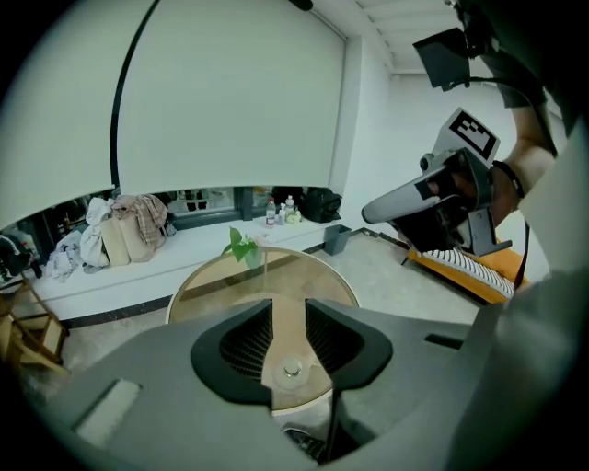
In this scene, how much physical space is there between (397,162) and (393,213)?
7.574 feet

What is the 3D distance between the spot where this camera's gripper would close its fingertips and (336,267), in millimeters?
1338

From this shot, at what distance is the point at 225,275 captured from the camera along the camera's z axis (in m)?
0.553

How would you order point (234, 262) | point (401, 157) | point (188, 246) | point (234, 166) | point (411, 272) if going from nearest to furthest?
point (234, 262), point (188, 246), point (234, 166), point (411, 272), point (401, 157)

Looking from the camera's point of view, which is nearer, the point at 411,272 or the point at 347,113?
the point at 347,113

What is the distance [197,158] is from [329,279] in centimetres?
95.7

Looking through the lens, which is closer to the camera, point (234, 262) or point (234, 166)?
point (234, 262)

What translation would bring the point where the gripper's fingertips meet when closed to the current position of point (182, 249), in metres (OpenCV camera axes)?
(-0.630, 0.037, 0.553)

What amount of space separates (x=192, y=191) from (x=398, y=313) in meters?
1.875

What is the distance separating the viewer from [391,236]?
1.959 m

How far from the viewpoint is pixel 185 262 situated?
2.179 ft

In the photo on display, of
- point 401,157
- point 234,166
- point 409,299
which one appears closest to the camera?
point 234,166

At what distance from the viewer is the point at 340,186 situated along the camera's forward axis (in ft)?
4.553

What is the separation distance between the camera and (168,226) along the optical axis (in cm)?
71.4

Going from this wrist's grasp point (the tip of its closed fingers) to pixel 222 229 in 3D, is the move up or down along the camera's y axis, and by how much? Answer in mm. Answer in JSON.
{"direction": "up", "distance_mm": 83}

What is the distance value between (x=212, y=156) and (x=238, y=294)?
2.625 feet

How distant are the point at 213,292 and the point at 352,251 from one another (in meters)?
1.560

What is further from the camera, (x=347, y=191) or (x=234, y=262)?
(x=347, y=191)

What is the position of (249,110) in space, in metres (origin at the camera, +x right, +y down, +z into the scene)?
(-0.282, -0.799, 0.709)

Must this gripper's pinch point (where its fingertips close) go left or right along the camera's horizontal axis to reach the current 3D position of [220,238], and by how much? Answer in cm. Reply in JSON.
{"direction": "left", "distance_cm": 46.9}

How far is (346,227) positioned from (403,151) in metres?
1.490

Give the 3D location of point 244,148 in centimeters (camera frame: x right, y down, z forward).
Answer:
(-32.3, -56.2, 80.9)

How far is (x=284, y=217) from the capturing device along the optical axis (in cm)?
114.5

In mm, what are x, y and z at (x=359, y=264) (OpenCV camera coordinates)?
(716, 336, 1418)

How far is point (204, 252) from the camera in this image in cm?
72.7

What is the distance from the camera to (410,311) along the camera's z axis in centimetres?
85.0

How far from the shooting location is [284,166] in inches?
41.50
